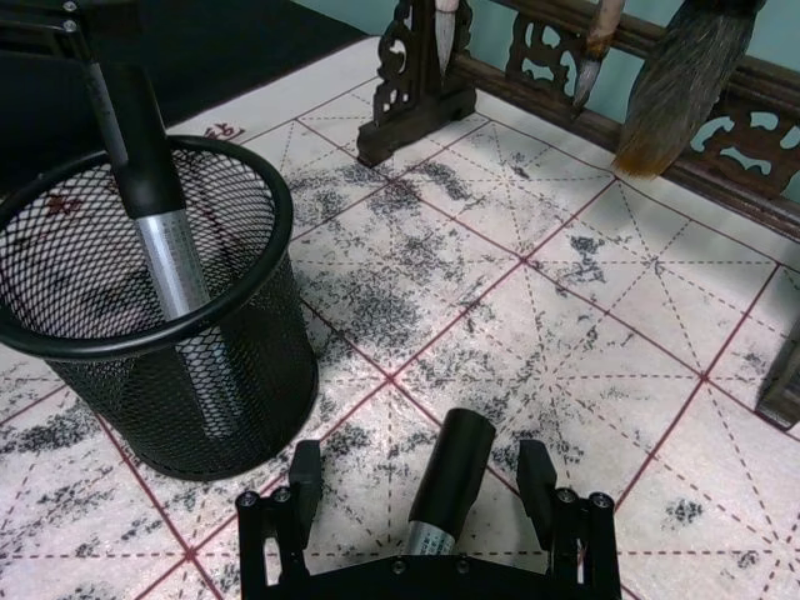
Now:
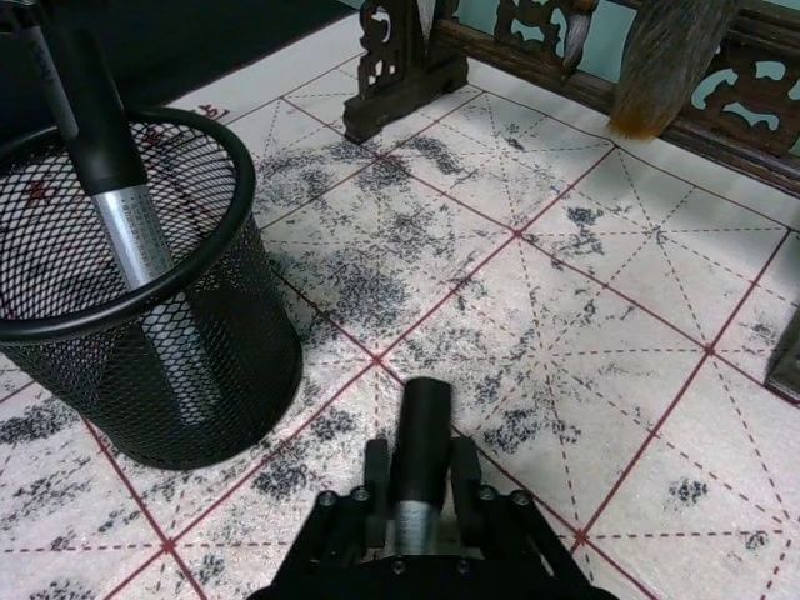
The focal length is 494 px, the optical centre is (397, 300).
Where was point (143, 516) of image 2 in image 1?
[165, 526]
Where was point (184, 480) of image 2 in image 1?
[204, 491]
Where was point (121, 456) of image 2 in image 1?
[143, 466]
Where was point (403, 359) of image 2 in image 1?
[414, 378]
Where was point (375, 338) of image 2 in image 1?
[388, 357]
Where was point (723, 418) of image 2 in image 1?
[717, 442]
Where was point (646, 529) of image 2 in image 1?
[645, 546]
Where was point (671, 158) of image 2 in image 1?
[669, 192]
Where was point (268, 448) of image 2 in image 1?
[285, 461]
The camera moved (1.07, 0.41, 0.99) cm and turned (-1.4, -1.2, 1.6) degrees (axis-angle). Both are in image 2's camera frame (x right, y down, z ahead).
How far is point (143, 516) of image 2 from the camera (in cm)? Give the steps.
In image 1: (165, 526)
Lens distortion: small
Corrected for the turn = (165, 526) rotated by (1.4, 1.2, -1.6) degrees = (186, 516)
Shift in x = 186 − 143 = 43 px
Pixels from centre = 186 − 397 = -211 px
Depth = (focal length × move right − pixels from centre × move ahead) ÷ shift = (494 × 1.07 − (-211) × 0.99) ÷ 43 = (528.58 − (-208.89)) ÷ 43 = 737.47 ÷ 43 = 17.2 cm
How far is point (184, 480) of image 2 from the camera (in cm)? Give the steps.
In image 1: (204, 491)
Lens distortion: small
Corrected for the turn = (204, 491) rotated by (1.4, 1.2, -1.6) degrees = (223, 481)
Shift in x = 223 − 184 = 39 px
Pixels from centre = 223 − 397 = -174 px
Depth = (focal length × move right − pixels from centre × move ahead) ÷ shift = (494 × 1.07 − (-174) × 0.99) ÷ 39 = (528.58 − (-172.26)) ÷ 39 = 700.84 ÷ 39 = 18.0 cm
